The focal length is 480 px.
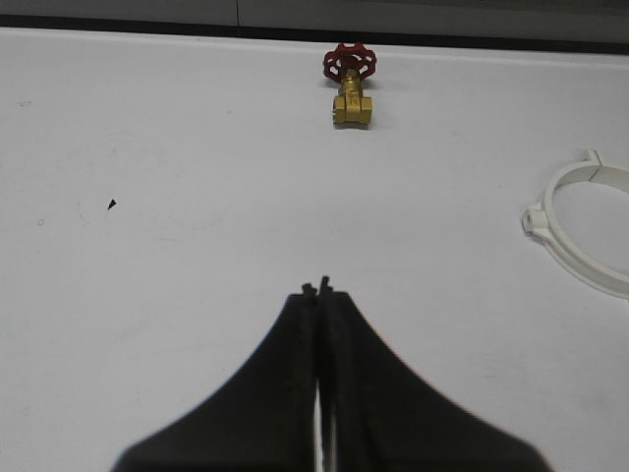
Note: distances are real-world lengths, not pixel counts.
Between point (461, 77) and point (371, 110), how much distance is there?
0.439 feet

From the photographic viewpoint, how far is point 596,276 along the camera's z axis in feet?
1.19

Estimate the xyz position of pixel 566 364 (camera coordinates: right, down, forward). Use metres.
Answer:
(0.170, 0.101, 0.329)

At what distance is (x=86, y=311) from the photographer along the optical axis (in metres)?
0.33

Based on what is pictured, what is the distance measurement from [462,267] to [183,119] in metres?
0.28

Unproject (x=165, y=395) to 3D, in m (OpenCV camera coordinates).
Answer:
(-0.093, 0.113, 0.302)

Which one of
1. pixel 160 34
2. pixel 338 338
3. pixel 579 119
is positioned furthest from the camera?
pixel 160 34

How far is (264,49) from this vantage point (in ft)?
1.69

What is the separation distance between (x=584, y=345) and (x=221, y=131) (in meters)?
0.34

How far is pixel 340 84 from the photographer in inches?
19.32

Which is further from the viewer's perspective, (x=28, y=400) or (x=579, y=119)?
(x=579, y=119)

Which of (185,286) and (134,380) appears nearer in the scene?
(134,380)

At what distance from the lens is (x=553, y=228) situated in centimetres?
37.6

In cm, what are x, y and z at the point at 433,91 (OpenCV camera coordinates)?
(12.1, -12.4, 49.2)

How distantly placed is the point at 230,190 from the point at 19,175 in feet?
0.56

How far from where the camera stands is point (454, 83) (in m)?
0.50

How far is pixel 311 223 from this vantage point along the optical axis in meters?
0.39

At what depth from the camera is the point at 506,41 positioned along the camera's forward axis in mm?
543

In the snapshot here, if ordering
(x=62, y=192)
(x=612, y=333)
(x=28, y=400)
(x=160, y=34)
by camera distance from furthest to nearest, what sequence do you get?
(x=160, y=34)
(x=62, y=192)
(x=612, y=333)
(x=28, y=400)

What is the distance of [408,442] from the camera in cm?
6.2

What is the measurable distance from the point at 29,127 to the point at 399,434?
0.46 metres

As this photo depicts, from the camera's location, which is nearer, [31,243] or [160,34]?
[31,243]

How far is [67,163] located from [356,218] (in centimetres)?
24.6
